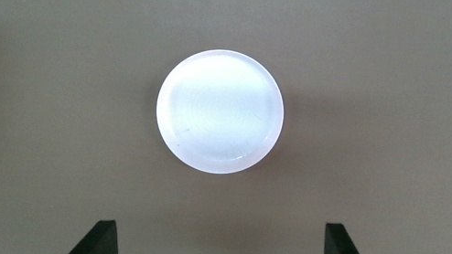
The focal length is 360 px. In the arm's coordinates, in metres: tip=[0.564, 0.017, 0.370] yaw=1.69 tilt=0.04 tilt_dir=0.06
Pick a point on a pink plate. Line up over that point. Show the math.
Pink plate: pixel (220, 111)
Where the gripper would land: (238, 103)
Offset right in the image ≈ -0.027 m
Offset up in the image ≈ -0.010 m
Image right, in the arm's axes = (cos(yaw), sin(yaw)) = (cos(1.69), sin(1.69)) = (-0.119, 0.993)
Image up, in the arm's axes = (-sin(yaw), cos(yaw)) = (-0.993, -0.119)
Move = offset right × image right + offset up × image up = -0.027 × (-0.119, 0.993) + (-0.010) × (-0.993, -0.119) = (0.013, -0.026) m
Target = tip + move = (0.564, 0.017) + (0.013, -0.026) = (0.577, -0.009) m
Distance to move = √(0.013² + (-0.026)²) = 0.029 m
Lined up before moving (within 0.02 m)? 0.029 ≥ 0.02, so no
